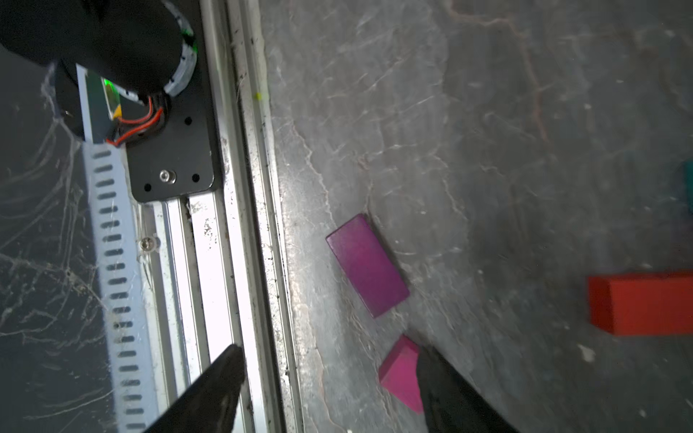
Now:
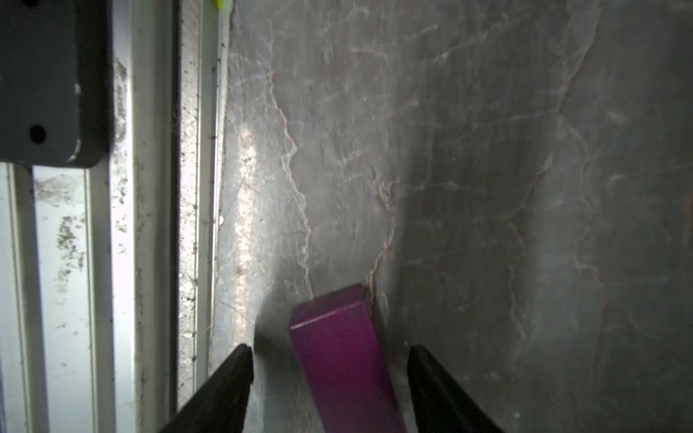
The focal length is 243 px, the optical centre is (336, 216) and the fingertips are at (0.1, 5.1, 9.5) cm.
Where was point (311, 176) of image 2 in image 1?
[322, 163]
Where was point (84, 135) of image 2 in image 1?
[215, 172]
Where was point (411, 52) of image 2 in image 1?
[357, 89]
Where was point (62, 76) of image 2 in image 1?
[204, 149]
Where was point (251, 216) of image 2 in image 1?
[296, 192]
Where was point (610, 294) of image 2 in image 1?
[510, 179]
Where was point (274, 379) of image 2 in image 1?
[326, 283]
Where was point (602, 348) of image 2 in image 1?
[519, 214]
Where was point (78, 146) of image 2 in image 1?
[213, 178]
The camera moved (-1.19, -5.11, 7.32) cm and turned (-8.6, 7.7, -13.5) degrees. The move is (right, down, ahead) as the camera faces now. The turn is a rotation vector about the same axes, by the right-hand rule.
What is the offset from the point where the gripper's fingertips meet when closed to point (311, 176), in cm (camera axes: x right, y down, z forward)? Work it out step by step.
Same point in image 1: (322, 163)
Lens distortion: small
With the camera's turn undone = (322, 163) rotated by (8.6, -7.7, 13.5) degrees = (306, 117)
Parallax in y = 117 − 176 = -59 px
Pixels from centre = 117 − 216 = -99 px
Depth = (focal length × move down − pixels from centre × move ahead) ÷ parallax = (243 × (-5.11) − (-99) × 7.32) ÷ (-59) = (-1241.73 − (-724.68)) ÷ (-59) = -517.05 ÷ (-59) = 8.8 cm
Right of the camera = (x − centre x) × depth ÷ focal length = (311 − 336) × 8.8 ÷ 243 = -0.9 cm
Down from the camera = (y − centre y) × depth ÷ focal length = (176 − 216) × 8.8 ÷ 243 = -1.4 cm
From the fingertips = (right, down, depth) − fingertips = (-0.9, -1.4, 8.8) − (0.1, 5.1, 9.5) = (-1.0, -6.5, -0.7) cm
Would the fingertips close on that exact spot? no
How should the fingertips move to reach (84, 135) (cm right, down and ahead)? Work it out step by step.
Same point in image 1: (215, 172)
Lens distortion: small
With the camera's turn undone = (215, 172) rotated by (8.6, -7.7, 13.5) degrees = (184, 92)
Parallax in x = 184 − 84 = 100 px
Pixels from centre = 184 − 336 = -152 px
Depth = (focal length × move right − pixels from centre × move ahead) ÷ parallax = (243 × (-1.19) − (-152) × 7.32) ÷ 100 = (-289.17 − (-1112.64)) ÷ 100 = 823.47 ÷ 100 = 8.2 cm
Right of the camera = (x − centre x) × depth ÷ focal length = (84 − 336) × 8.2 ÷ 243 = -8.5 cm
Down from the camera = (y − centre y) × depth ÷ focal length = (135 − 216) × 8.2 ÷ 243 = -2.7 cm
From the fingertips = (right, down, depth) − fingertips = (-8.5, -2.7, 8.2) − (0.1, 5.1, 9.5) = (-8.6, -7.8, -1.3) cm
Would the fingertips close on that exact spot? no
